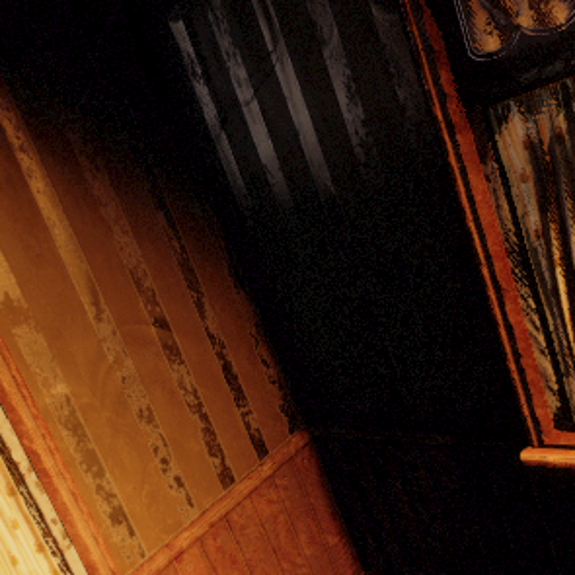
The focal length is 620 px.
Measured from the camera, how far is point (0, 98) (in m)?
2.15

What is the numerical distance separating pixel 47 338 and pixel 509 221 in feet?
5.12

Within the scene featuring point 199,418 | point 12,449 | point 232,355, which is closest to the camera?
point 12,449

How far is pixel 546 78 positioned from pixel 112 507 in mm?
1969

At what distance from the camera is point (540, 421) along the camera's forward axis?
205 centimetres

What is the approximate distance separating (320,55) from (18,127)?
3.48 feet

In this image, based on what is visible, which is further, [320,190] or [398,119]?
[320,190]

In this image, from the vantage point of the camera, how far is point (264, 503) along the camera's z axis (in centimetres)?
265

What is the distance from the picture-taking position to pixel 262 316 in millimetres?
2844

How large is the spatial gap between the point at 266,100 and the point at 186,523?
1666 millimetres

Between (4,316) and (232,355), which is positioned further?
(232,355)

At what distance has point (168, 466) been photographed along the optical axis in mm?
2392

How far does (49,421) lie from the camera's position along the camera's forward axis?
82.5 inches

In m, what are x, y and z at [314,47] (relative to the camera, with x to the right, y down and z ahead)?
(0.09, -0.81, 2.19)

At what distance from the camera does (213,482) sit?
2.53m

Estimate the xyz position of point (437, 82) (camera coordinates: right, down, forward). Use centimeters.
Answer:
(44, -59, 186)

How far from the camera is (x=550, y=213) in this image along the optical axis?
183 cm

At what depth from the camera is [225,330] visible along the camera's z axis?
2.68m

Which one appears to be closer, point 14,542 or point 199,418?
point 14,542

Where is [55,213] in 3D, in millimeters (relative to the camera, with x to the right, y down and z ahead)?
(-815, -253, 2223)

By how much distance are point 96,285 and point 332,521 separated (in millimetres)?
1589

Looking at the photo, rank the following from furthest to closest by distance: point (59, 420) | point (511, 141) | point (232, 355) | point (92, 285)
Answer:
point (232, 355) > point (92, 285) > point (59, 420) > point (511, 141)

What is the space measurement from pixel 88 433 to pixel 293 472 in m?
1.01
